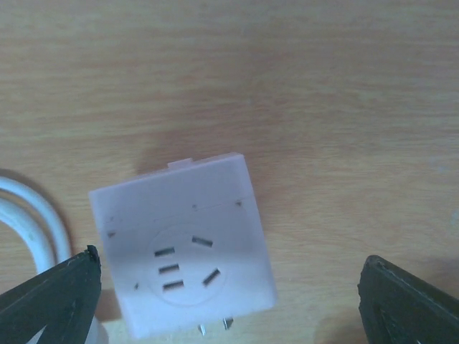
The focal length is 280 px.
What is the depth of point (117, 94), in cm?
15.6
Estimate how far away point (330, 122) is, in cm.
16.0
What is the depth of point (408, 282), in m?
0.071
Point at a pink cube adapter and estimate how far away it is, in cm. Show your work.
Position in the image: (183, 265)
Edges: (164, 169), (205, 323)
Size in pixels = sqrt((205 - 164)**2 + (323 - 169)**2) = 159 px
Physical size ~ 5.9 cm
Depth = focal length * physical size / size in pixels = 280 * 5.9 / 159 = 10.4 cm
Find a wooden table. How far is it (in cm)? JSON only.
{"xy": [344, 86], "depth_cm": 15.9}
